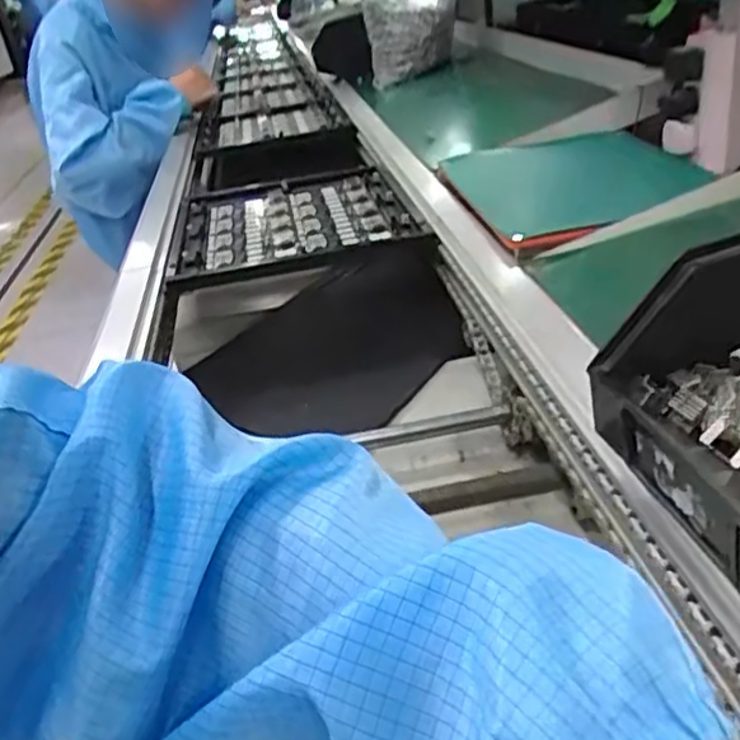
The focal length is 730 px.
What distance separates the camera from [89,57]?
1.382m

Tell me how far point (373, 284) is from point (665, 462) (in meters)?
0.571

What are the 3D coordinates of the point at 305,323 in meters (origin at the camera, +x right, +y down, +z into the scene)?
(-0.082, -0.059, 0.937)

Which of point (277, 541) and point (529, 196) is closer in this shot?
point (277, 541)

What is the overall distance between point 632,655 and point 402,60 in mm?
1573

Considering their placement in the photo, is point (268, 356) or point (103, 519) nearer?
point (103, 519)

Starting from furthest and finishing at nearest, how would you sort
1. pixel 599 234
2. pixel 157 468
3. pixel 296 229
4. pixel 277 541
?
pixel 296 229 → pixel 599 234 → pixel 157 468 → pixel 277 541

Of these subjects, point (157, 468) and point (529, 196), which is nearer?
point (157, 468)

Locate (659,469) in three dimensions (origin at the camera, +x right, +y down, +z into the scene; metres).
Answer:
(0.125, 0.043, 0.316)

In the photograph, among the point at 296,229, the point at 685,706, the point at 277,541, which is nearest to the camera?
the point at 685,706

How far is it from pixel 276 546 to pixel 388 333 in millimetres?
603

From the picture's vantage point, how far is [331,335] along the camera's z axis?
91.4cm

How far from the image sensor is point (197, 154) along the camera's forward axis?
4.410ft

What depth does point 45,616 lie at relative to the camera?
0.270 metres

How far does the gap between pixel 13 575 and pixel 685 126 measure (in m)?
0.948

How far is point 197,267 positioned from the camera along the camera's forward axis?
76.3 centimetres

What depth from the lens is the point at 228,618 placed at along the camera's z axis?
0.263 m

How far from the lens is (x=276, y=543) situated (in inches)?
10.04

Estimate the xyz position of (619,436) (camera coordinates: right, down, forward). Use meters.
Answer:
(0.117, 0.031, 0.342)

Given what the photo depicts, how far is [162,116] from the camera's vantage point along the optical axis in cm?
139.8

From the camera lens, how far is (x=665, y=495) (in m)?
0.320

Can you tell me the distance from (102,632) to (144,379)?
10.2 centimetres

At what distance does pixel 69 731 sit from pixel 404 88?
146.5 cm
